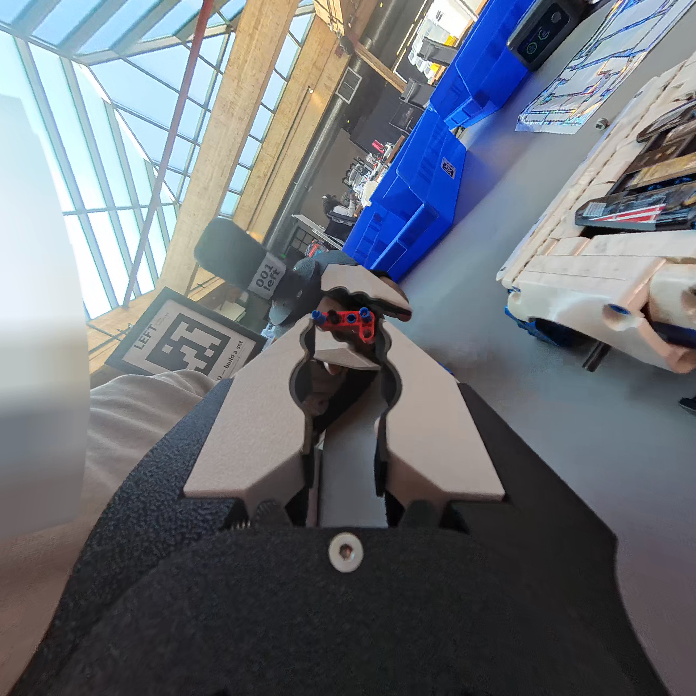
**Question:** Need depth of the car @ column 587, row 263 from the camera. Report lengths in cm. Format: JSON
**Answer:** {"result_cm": 10}

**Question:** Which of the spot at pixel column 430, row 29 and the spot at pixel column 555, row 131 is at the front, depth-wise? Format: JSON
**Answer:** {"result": "spot at pixel column 555, row 131"}

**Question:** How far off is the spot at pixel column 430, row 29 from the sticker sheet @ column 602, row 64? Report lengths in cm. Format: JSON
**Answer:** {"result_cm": 534}

